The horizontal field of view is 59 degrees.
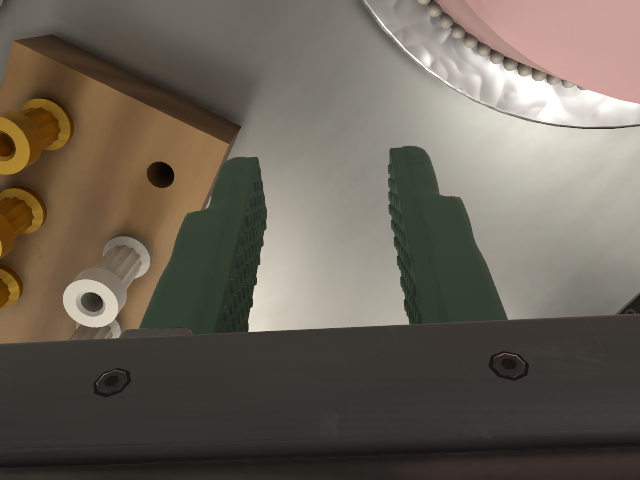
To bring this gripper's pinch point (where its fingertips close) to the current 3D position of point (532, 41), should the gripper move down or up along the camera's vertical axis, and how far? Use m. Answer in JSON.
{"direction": "up", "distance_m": 0.052}

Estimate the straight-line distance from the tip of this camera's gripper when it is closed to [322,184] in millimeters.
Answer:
152

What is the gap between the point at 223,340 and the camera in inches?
3.07

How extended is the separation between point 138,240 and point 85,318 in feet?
0.167

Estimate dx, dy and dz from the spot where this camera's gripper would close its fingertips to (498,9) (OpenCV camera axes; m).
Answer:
(0.058, -0.061, 0.028)

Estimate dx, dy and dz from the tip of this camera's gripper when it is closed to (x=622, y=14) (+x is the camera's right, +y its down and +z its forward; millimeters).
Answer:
(100, -59, 27)

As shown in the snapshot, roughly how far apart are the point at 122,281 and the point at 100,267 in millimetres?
12

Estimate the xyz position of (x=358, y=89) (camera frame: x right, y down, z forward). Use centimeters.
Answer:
(2.0, -7.8, 29.3)

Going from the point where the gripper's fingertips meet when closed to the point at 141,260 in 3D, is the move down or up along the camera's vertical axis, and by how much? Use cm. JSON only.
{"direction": "down", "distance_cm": 2.7}

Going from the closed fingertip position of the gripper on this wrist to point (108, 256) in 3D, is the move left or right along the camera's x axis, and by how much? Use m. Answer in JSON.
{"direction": "left", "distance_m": 0.103}

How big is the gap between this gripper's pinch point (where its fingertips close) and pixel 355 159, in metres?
0.148

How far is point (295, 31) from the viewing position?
0.926ft

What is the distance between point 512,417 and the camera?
2.52 inches

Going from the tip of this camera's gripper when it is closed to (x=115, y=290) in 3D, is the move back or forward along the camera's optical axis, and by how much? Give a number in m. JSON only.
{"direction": "forward", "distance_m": 0.084}

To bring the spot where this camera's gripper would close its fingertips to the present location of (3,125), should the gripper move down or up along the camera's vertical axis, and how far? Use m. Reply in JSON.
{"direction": "up", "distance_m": 0.029}

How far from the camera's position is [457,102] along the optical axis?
294 millimetres

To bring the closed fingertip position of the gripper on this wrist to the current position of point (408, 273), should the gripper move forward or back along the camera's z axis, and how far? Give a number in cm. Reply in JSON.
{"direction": "back", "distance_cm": 4.6}

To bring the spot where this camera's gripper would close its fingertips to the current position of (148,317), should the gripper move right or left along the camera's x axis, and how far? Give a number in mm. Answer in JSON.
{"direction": "left", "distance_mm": 33}

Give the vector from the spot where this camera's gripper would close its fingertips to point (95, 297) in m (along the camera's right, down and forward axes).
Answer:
(-0.104, 0.043, 0.095)
